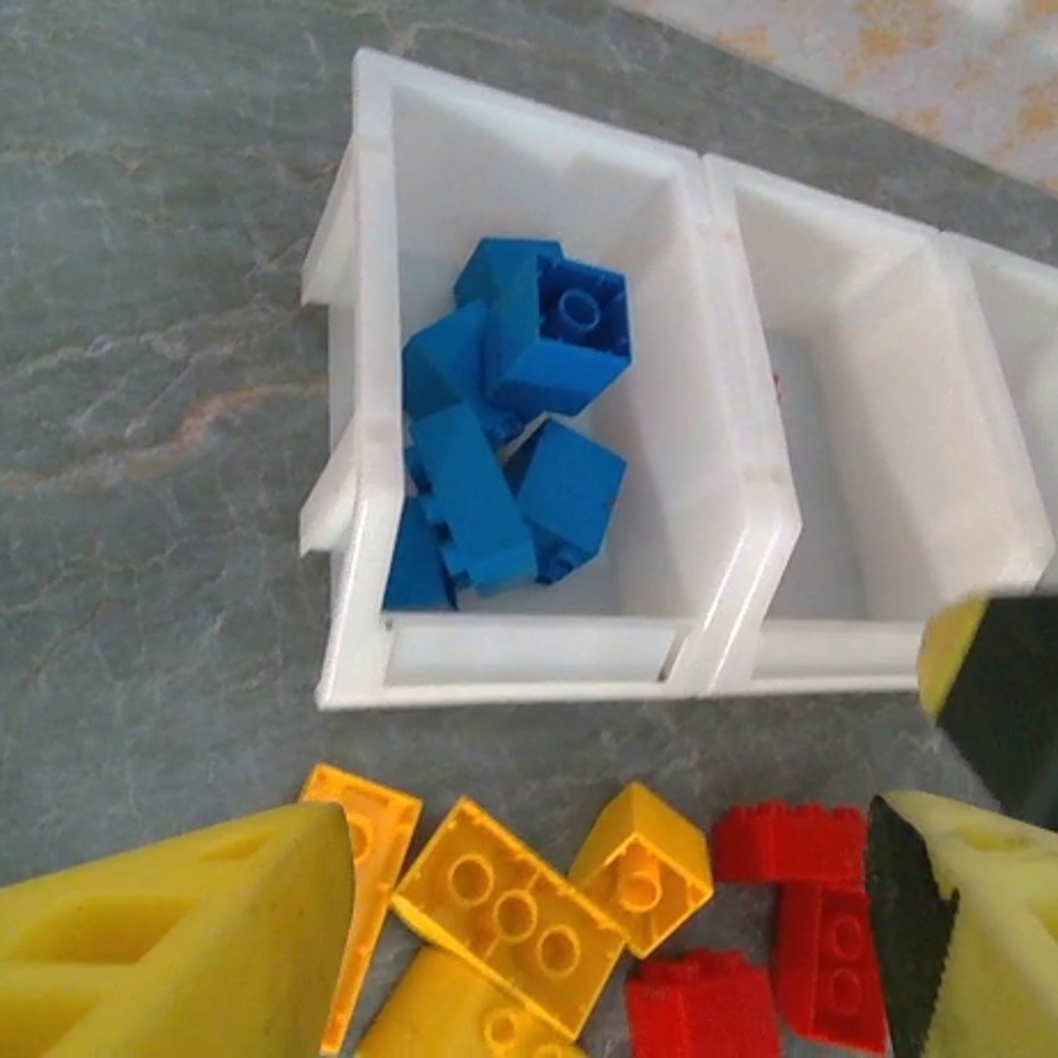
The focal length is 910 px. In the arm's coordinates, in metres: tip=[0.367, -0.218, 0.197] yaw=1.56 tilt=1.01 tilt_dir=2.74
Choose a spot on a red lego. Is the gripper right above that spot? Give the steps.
Red lego: at (703, 1001)
Going straight down, the gripper lands at: (255, 905)
Error right in the image ≈ 0.119 m
Error up in the image ≈ -0.025 m
Image right, in the arm's axes = (cos(yaw), sin(yaw)) = (cos(1.56), sin(1.56)) = (0.011, 1.000)
Image up, in the arm's axes = (-sin(yaw), cos(yaw)) = (-1.000, 0.011)
Move = error right * image right + error up * image up = 0.119 * (0.011, 1.000) + (-0.025) * (-1.000, 0.011) = (0.026, 0.119) m
Target = tip + move = (0.367, -0.218) + (0.026, 0.119) = (0.393, -0.099) m
Distance to move = sqrt(0.026^2 + 0.119^2) = 0.122 m
Lined up (within 0.02 m)? 0.122 >= 0.02, so no
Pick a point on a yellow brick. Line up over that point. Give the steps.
Yellow brick: at (641, 868)
Going straight down, the gripper lands at: (255, 905)
Error right in the image ≈ 0.103 m
Error up in the image ≈ 0.011 m
Image right, in the arm's axes = (cos(yaw), sin(yaw)) = (cos(1.56), sin(1.56)) = (0.011, 1.000)
Image up, in the arm's axes = (-sin(yaw), cos(yaw)) = (-1.000, 0.011)
Move = error right * image right + error up * image up = 0.103 * (0.011, 1.000) + 0.011 * (-1.000, 0.011) = (-0.010, 0.103) m
Target = tip + move = (0.367, -0.218) + (-0.010, 0.103) = (0.357, -0.115) m
Distance to move = sqrt((-0.010)^2 + 0.103^2) = 0.103 m
Lined up to begin with (within 0.02 m)? 0.103 >= 0.02, so no
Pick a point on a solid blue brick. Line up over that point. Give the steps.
Solid blue brick: at (565, 478)
Going straight down, the gripper lands at: (255, 905)
Error right in the image ≈ 0.071 m
Error up in the image ≈ 0.127 m
Image right, in the arm's axes = (cos(yaw), sin(yaw)) = (cos(1.56), sin(1.56)) = (0.011, 1.000)
Image up, in the arm's axes = (-sin(yaw), cos(yaw)) = (-1.000, 0.011)
Move = error right * image right + error up * image up = 0.071 * (0.011, 1.000) + 0.127 * (-1.000, 0.011) = (-0.126, 0.072) m
Target = tip + move = (0.367, -0.218) + (-0.126, 0.072) = (0.241, -0.146) m
Distance to move = sqrt((-0.126)^2 + 0.072^2) = 0.145 m
Lined up to begin with (within 0.02 m)? 0.145 >= 0.02, so no
